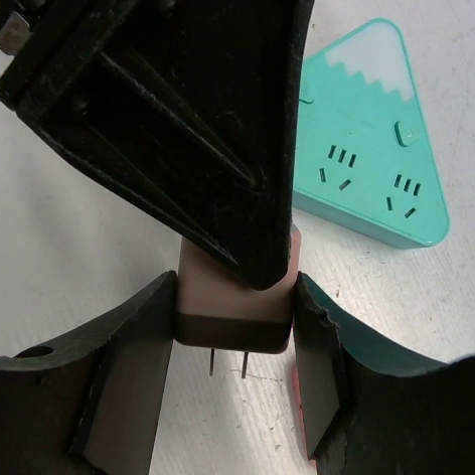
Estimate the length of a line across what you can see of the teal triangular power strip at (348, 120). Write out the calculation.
Physical size ≈ 11.4 cm
Opposite edges: (329, 46), (379, 239)
Size in pixels = √((379 - 329)² + (239 - 46)²) = 199 px
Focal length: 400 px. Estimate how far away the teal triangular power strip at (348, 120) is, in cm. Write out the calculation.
Depth = focal length · physical size / size in pixels = 400 · 11.4 / 199 = 22.9 cm
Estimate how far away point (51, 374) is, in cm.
5.6
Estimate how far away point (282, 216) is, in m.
0.110
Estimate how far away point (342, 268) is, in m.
0.239
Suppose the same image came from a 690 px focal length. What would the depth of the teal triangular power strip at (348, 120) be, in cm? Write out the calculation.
Depth = focal length · physical size / size in pixels = 690 · 11.4 / 199 = 39.5 cm
